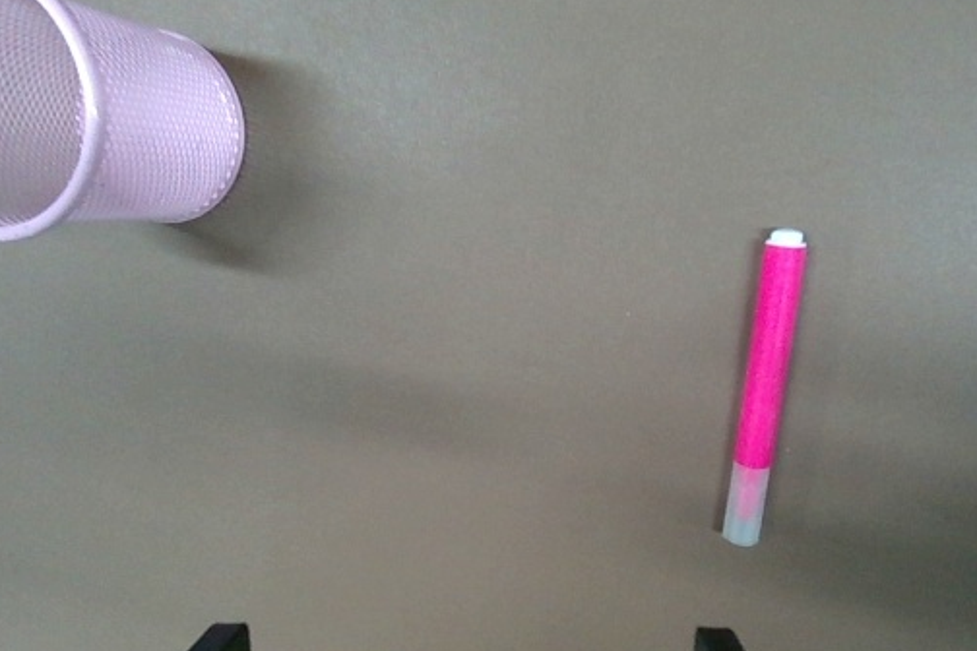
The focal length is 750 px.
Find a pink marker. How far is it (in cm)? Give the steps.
Position in the image: (782, 270)
Opposite edges: (739, 545), (789, 229)
Apparent size = √((789 - 739)² + (545 - 229)²) = 320 px
Actual size ≈ 13.4 cm
Distance = focal length × actual size / apparent size = 750 × 13.4 / 320 = 31.4 cm
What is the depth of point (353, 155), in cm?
32.1
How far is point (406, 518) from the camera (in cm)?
35.8
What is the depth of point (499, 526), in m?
0.351
